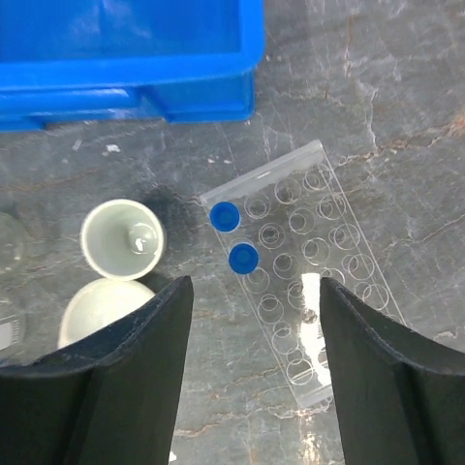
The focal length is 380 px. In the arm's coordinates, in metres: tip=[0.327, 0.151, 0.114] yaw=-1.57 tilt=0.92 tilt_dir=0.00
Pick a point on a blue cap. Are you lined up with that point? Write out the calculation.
Blue cap: at (244, 256)
Spot straight below the gripper: (257, 274)
Gap right in the picture ≈ -0.005 m
Gap up in the picture ≈ 0.011 m
Picture right, in the arm's axes = (cos(yaw), sin(yaw)) = (cos(-1.57), sin(-1.57)) = (0.001, -1.000)
Picture up, in the arm's axes = (-sin(yaw), cos(yaw)) = (1.000, 0.001)
Move = gap right × picture right + gap up × picture up = -0.005 × (0.001, -1.000) + 0.011 × (1.000, 0.001) = (0.011, 0.005) m
New position = tip + move = (0.327, 0.151) + (0.011, 0.005) = (0.338, 0.156) m
Length of the move = √(0.011² + 0.005²) = 0.012 m
Lined up (within 0.02 m)? 0.012 < 0.02, so yes
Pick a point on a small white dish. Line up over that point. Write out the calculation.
Small white dish: at (104, 300)
Spot straight below the gripper: (257, 274)
Gap right in the picture ≈ -0.091 m
Gap up in the picture ≈ -0.015 m
Picture right, in the arm's axes = (cos(yaw), sin(yaw)) = (cos(-1.57), sin(-1.57)) = (0.001, -1.000)
Picture up, in the arm's axes = (-sin(yaw), cos(yaw)) = (1.000, 0.001)
Move = gap right × picture right + gap up × picture up = -0.091 × (0.001, -1.000) + (-0.015) × (1.000, 0.001) = (-0.015, 0.091) m
New position = tip + move = (0.327, 0.151) + (-0.015, 0.091) = (0.312, 0.242) m
Length of the move = √((-0.015)² + 0.091²) = 0.092 m
Lined up before the move (within 0.02 m)? 0.092 ≥ 0.02, so no
